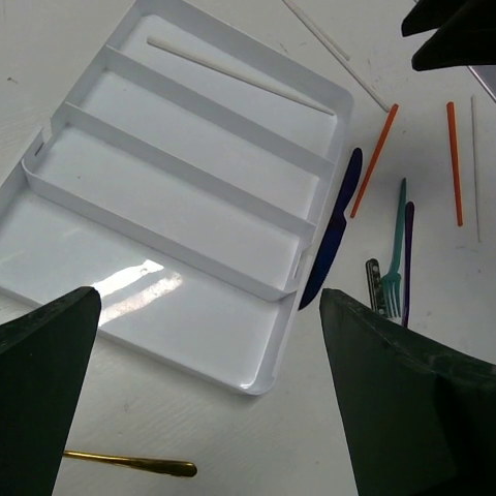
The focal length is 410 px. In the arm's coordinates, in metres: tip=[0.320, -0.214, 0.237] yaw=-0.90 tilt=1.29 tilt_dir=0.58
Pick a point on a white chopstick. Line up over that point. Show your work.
White chopstick: pixel (153, 41)
Spot straight below the gripper: (142, 364)
Gap right in the picture ~ -0.019 m (measured in the arm's xy plane; from this camera angle, the point appears right of the landing spot)
Gap up in the picture ~ 0.346 m
Picture right, in the arm's axes = (cos(yaw), sin(yaw)) = (cos(-0.90), sin(-0.90)) = (0.622, -0.783)
Picture up, in the arm's axes = (-sin(yaw), cos(yaw)) = (0.783, 0.622)
Move = gap right * picture right + gap up * picture up = -0.019 * (0.622, -0.783) + 0.346 * (0.783, 0.622) = (0.259, 0.230) m
Target = tip + move = (0.320, -0.214) + (0.259, 0.230) = (0.579, 0.016) m
Distance to move = sqrt(0.259**2 + 0.230**2) = 0.346 m
Already lined up (within 0.02 m)? 0.346 >= 0.02, so no
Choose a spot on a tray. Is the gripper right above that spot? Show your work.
Tray: pixel (174, 191)
Spot straight below the gripper: (142, 364)
Gap right in the picture ~ 0.016 m
Gap up in the picture ~ 0.165 m
Picture right, in the arm's axes = (cos(yaw), sin(yaw)) = (cos(-0.90), sin(-0.90)) = (0.622, -0.783)
Picture up, in the arm's axes = (-sin(yaw), cos(yaw)) = (0.783, 0.622)
Move = gap right * picture right + gap up * picture up = 0.016 * (0.622, -0.783) + 0.165 * (0.783, 0.622) = (0.139, 0.090) m
Target = tip + move = (0.320, -0.214) + (0.139, 0.090) = (0.459, -0.124) m
Distance to move = sqrt(0.139**2 + 0.090**2) = 0.166 m
Lined up (within 0.02 m)? 0.166 >= 0.02, so no
